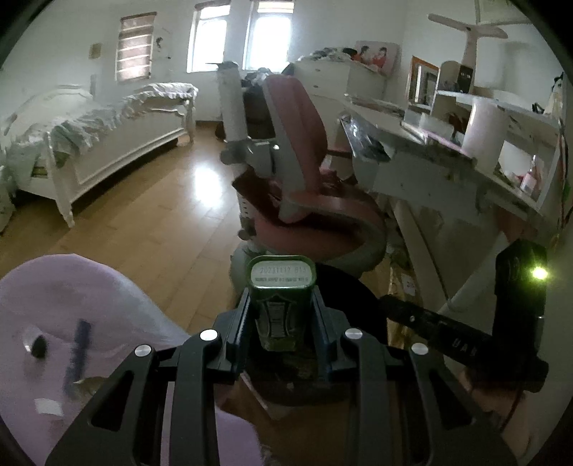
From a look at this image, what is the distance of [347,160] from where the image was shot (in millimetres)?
885

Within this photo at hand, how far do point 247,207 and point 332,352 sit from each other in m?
0.709

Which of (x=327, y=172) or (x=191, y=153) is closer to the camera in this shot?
(x=327, y=172)

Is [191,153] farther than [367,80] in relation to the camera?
Yes

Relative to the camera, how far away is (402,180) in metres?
0.347

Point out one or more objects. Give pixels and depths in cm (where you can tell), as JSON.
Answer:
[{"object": "lilac plastic bag", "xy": [72, 305]}, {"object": "cluttered white desk", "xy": [430, 169]}, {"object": "pink padded swivel chair", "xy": [304, 172], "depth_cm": 45.6}]

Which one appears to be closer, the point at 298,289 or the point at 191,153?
the point at 298,289

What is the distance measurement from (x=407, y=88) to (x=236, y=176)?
103.6 centimetres

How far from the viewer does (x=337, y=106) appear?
1808mm

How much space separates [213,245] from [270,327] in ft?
3.567

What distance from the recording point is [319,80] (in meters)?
1.788

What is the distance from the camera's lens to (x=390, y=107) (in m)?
0.868

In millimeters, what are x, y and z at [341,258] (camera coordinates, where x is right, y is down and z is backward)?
(143, 46, -517)

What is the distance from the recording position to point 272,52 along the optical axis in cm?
233.4

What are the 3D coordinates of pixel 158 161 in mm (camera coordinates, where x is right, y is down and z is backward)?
(-1248, -795, -1890)

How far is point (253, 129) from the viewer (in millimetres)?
2367

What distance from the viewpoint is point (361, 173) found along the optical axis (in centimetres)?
36.5

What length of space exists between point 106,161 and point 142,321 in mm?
1754
